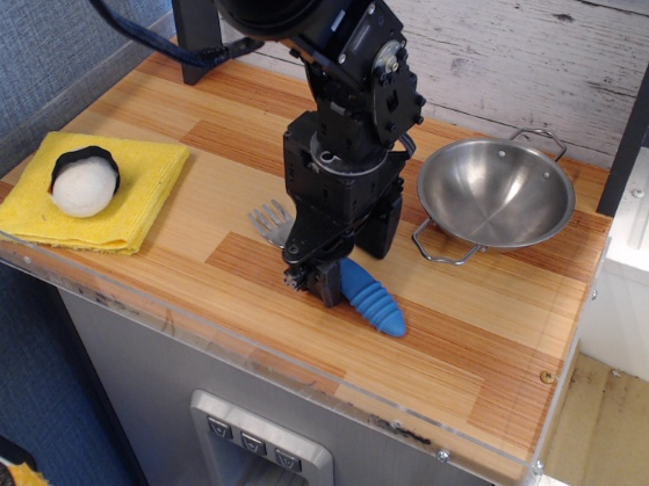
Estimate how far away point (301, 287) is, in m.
0.389
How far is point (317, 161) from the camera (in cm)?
35.6
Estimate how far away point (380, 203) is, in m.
0.422
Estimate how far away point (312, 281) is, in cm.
39.8
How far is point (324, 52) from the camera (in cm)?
27.7
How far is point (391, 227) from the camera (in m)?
0.432
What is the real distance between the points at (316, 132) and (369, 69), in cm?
8.2
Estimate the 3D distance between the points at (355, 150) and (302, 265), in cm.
8.1
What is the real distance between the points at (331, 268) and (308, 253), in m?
0.021
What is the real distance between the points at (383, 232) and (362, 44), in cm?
17.2
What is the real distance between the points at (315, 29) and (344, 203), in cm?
12.9
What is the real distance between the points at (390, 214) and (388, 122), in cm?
9.7
